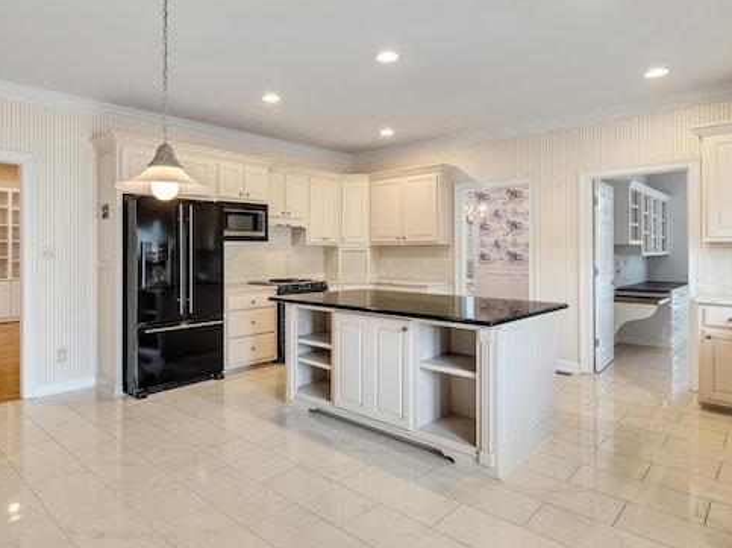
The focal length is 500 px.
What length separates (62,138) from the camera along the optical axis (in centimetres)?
431

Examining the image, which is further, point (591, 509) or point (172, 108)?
point (172, 108)

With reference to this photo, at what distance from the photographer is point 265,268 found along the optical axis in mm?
6074

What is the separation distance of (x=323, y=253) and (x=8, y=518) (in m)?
4.83

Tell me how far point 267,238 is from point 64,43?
2.72 m

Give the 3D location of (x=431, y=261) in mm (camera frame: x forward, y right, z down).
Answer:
(6407, 812, -165)

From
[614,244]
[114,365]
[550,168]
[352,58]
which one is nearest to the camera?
[352,58]

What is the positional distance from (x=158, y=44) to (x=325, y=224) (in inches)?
129

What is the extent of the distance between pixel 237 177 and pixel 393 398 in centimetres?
303

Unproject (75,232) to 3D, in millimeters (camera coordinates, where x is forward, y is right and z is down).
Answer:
(4421, -2665, -382)

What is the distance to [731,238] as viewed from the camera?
162 inches

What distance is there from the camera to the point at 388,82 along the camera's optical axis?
13.6ft

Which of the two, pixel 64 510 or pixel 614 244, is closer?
pixel 64 510

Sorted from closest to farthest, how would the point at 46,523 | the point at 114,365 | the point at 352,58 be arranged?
the point at 46,523 < the point at 352,58 < the point at 114,365

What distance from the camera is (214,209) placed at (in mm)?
4849

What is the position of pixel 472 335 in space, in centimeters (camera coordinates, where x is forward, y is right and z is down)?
(337, 69, 41)

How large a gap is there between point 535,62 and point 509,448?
8.94ft

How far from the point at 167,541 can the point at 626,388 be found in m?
4.14

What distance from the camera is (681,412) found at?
407cm

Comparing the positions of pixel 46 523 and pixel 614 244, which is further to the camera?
pixel 614 244

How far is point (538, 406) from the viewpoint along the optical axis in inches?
130

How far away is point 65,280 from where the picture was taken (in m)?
4.38

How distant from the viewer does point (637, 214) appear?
6348 mm
